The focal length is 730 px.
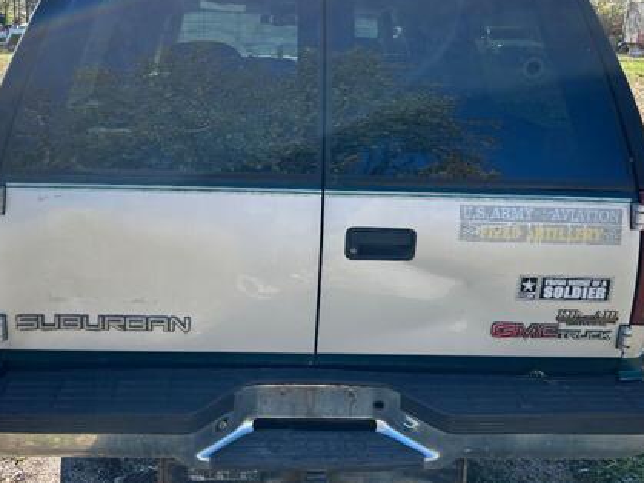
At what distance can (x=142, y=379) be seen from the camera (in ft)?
7.47

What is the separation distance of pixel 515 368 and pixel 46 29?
6.18 feet

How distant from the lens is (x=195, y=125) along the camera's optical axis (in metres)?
2.31

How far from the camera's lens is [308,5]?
7.85ft

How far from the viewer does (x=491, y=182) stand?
229 cm

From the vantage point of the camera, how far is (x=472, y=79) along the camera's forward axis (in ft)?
8.05

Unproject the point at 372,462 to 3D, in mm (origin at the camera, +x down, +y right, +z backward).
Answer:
(660, 151, -2228)

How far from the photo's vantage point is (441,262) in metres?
2.27

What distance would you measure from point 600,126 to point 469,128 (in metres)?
0.43

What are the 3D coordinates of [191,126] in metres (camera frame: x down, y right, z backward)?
(-0.37, -0.42, -2.30)

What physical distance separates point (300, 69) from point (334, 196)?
0.46 m

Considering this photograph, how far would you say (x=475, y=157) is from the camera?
7.62 ft

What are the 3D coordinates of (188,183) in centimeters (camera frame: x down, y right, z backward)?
(-17, -40, -218)

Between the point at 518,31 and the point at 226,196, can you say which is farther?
the point at 518,31

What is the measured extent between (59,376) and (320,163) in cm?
105

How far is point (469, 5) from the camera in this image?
99.9 inches

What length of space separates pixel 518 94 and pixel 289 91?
0.77 meters

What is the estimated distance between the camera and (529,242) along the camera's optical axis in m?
2.29

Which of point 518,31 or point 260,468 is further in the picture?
point 518,31

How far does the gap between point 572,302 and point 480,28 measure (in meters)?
0.98
